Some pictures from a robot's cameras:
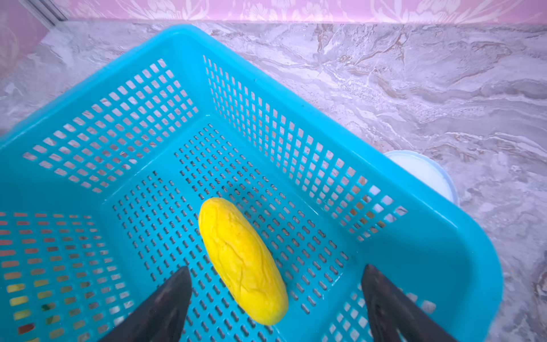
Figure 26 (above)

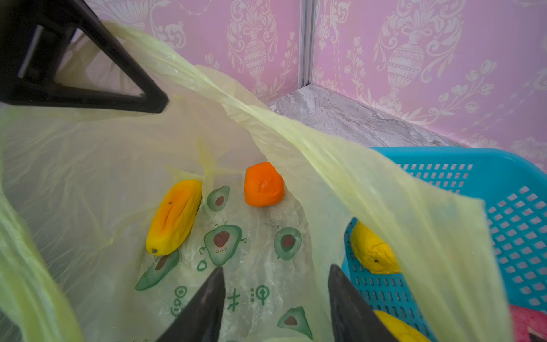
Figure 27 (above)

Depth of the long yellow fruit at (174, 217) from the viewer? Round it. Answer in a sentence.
The camera sees the long yellow fruit at (174, 217) at a depth of 0.30 m.
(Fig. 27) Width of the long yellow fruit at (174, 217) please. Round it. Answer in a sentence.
The estimated width of the long yellow fruit at (174, 217) is 0.06 m.
